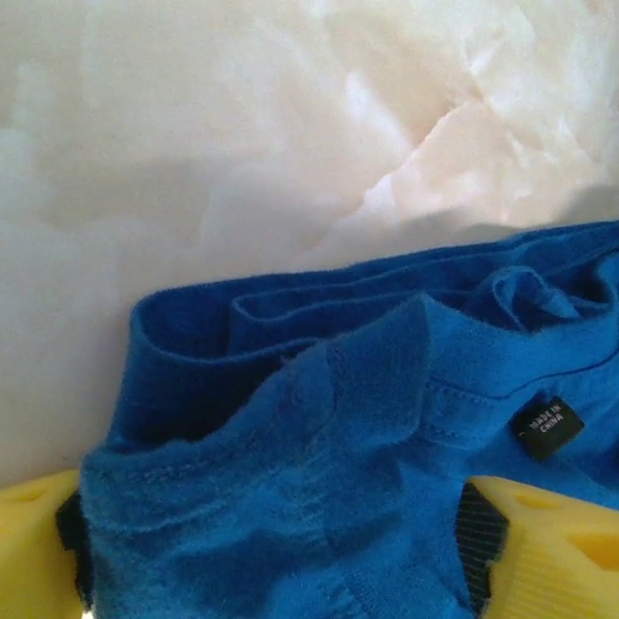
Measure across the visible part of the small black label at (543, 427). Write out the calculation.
Real size ≈ 1.6 cm
Edges: (521, 445), (569, 407)
Size in the image = √((569 - 521)² + (445 - 407)²) = 61 px
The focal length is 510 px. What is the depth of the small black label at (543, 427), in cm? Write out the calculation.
Depth = focal length · real size / size in the image = 510 · 1.6 / 61 = 13.4 cm
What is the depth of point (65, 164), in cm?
8.7
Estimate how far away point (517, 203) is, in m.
0.154
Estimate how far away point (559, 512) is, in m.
0.074
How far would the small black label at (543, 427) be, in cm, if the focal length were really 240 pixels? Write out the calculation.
Depth = focal length · real size / size in the image = 240 · 1.6 / 61 = 6.3 cm
